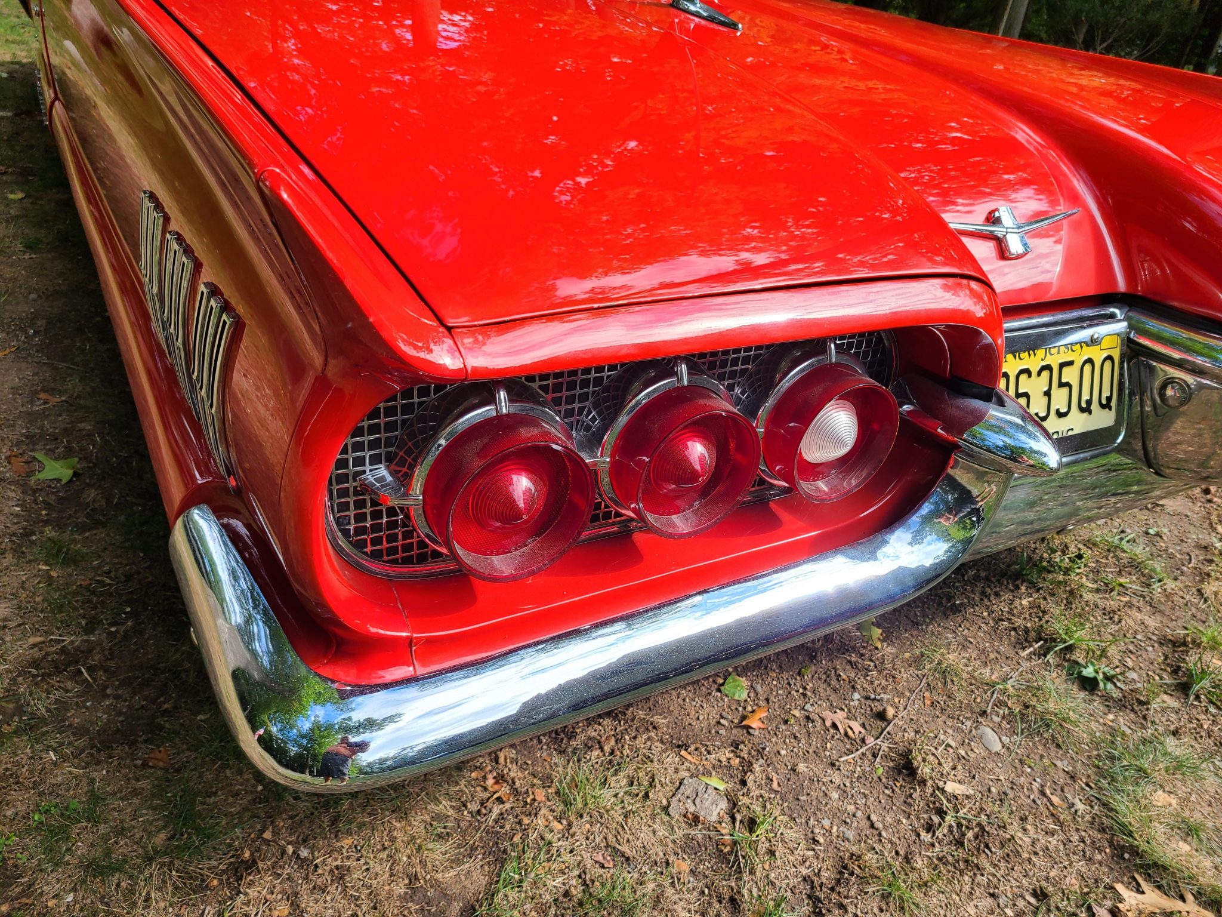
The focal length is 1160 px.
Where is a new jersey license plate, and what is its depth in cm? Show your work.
Location: (1068, 383)
Opposite edges: (1001, 383), (1119, 383)
Span in the image = 1119 - 1001 = 118 px
Real span ~ 15.3 cm
Distance = focal length * real span / span in the image = 1160 * 15.3 / 118 = 150.4 cm
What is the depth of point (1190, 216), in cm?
148.9
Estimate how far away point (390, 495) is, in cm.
107.8
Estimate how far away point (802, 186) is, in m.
1.212
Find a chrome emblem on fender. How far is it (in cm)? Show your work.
Location: (180, 318)
Opposite edges: (148, 191), (231, 472)
Span in the image = sqrt((231 - 148)**2 + (472 - 191)**2) = 293 px
Real span ~ 32.2 cm
Distance = focal length * real span / span in the image = 1160 * 32.2 / 293 = 127.5 cm
